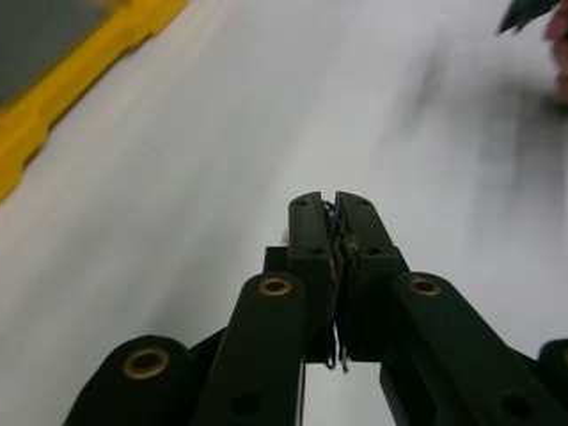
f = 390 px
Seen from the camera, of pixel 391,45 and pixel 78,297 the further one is pixel 391,45.
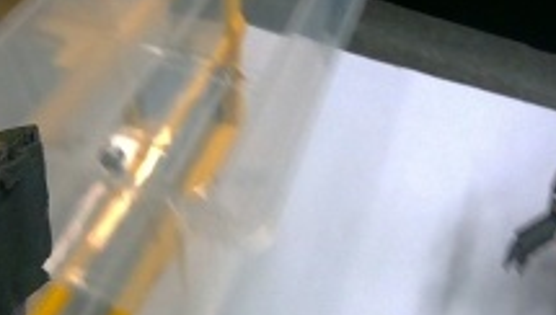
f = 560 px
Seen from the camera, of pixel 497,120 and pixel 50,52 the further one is pixel 497,120.
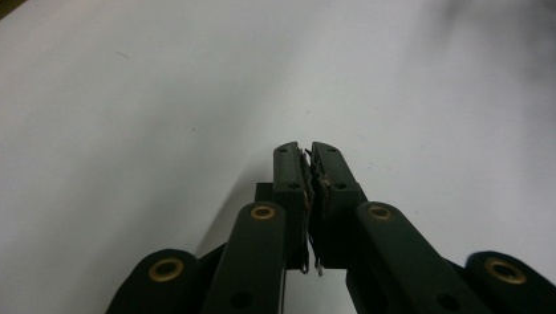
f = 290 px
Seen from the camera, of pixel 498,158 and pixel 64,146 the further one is pixel 498,158.
